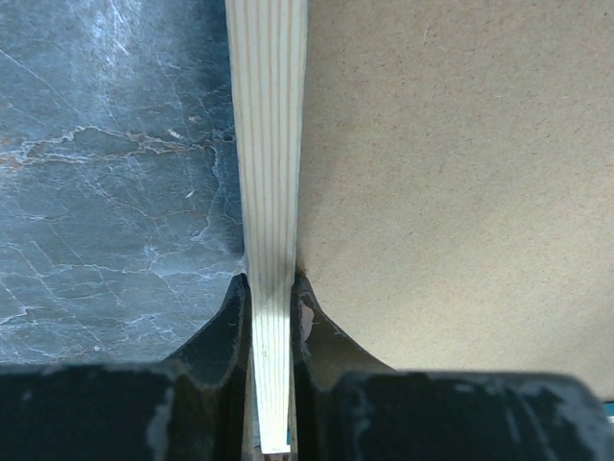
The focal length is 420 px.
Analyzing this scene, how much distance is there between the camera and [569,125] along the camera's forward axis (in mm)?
125

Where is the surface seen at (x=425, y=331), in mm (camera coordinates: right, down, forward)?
(55, 48, 198)

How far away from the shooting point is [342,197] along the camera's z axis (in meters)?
0.134

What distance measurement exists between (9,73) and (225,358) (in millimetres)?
84

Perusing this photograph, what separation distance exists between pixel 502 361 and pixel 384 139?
166 mm

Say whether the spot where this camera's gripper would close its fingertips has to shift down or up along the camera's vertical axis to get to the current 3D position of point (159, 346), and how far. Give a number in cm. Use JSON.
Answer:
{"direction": "down", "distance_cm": 3.5}

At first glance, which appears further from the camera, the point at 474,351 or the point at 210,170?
the point at 474,351

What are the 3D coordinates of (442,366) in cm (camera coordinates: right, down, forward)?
(7.2, 7.2, 22.4)

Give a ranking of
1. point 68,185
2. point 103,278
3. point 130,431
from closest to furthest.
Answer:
point 130,431, point 68,185, point 103,278

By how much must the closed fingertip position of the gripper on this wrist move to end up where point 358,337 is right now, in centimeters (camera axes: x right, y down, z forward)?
(3.6, 3.1, 4.6)

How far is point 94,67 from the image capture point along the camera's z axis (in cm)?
9.4

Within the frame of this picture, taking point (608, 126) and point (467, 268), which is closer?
point (608, 126)

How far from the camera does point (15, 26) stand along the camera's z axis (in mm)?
85

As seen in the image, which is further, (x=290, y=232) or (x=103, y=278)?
(x=103, y=278)

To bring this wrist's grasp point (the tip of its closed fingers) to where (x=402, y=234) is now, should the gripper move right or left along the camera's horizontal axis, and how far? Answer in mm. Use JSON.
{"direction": "right", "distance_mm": 46}

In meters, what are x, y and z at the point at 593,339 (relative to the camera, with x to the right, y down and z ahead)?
(0.147, 0.056, 0.222)

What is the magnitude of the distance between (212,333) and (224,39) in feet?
0.218

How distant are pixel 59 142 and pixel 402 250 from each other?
117mm

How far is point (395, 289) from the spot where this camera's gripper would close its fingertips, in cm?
5.4

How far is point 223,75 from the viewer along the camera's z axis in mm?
100

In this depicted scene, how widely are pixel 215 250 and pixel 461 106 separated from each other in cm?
9.0

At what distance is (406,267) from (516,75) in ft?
0.252

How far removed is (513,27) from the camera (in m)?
0.102

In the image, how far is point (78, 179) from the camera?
0.116 metres

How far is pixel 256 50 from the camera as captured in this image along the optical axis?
0.085 m

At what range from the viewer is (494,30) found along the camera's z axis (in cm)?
10.2

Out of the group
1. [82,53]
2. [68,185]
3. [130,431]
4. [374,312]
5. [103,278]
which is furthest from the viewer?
[374,312]
